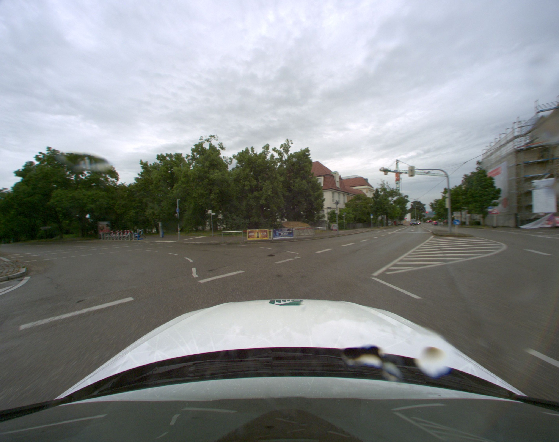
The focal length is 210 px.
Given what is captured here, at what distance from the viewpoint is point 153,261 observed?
903cm

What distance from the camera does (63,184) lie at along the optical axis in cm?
3033

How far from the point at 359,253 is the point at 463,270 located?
365 cm

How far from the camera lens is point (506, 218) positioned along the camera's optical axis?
34118 millimetres

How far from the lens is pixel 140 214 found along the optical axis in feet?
117

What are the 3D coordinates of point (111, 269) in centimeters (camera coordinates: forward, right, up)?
(754, -621, -178)

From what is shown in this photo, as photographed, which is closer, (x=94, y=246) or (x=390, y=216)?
(x=94, y=246)

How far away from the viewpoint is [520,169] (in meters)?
32.5

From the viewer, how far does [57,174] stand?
29108mm

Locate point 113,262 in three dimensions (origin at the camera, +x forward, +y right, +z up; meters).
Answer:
(9.34, -7.57, -1.88)

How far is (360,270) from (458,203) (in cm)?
5658

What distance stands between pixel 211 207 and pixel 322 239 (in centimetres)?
1594

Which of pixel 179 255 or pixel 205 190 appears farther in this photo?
pixel 205 190

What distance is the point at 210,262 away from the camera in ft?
27.9

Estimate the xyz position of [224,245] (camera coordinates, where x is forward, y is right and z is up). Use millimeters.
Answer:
(15404, -4358, -1899)

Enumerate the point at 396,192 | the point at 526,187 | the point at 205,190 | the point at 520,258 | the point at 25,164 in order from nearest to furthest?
the point at 520,258 < the point at 205,190 < the point at 25,164 < the point at 526,187 < the point at 396,192

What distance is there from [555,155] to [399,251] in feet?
131

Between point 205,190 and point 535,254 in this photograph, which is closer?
point 535,254

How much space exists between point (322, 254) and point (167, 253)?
28.4ft

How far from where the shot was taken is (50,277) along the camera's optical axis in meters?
6.74

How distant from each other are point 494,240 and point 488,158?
4191 cm

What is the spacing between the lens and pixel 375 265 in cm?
677

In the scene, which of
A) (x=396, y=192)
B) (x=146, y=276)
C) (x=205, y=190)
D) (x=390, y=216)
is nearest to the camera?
(x=146, y=276)
